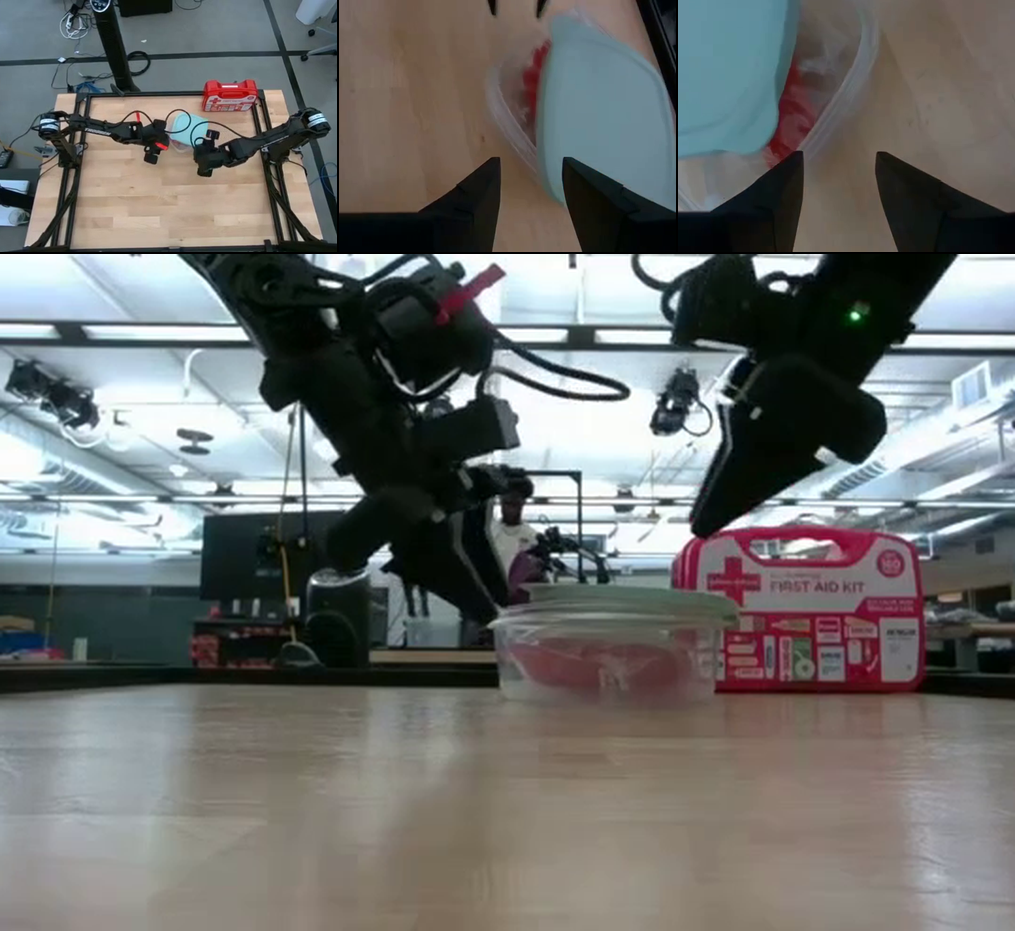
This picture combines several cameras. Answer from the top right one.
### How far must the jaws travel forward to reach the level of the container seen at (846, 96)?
0.078 meters

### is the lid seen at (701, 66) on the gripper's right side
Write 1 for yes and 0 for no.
0

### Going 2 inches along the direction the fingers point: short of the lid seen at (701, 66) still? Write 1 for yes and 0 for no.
0

